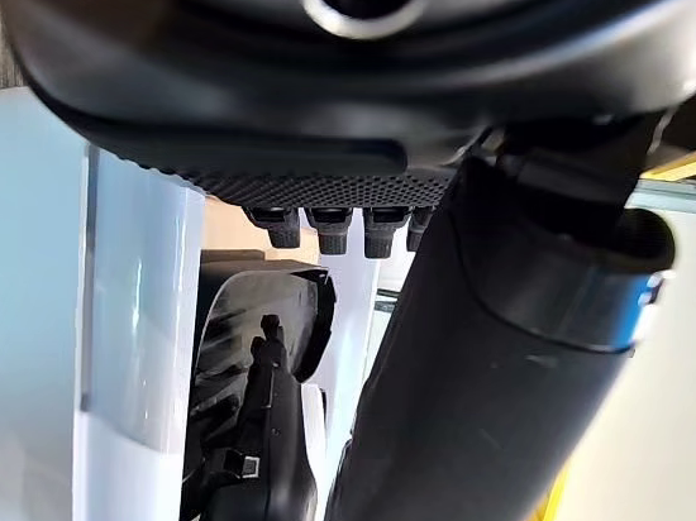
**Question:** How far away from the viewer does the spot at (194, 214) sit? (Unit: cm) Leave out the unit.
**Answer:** 11.6

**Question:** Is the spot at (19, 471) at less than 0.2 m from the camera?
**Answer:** yes

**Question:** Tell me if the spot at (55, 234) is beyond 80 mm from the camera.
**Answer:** yes

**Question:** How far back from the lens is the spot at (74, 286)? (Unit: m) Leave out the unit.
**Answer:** 0.117

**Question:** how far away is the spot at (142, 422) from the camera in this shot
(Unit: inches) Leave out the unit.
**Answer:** 4.7

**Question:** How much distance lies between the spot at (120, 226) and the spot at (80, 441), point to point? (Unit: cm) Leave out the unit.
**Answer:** 7.4

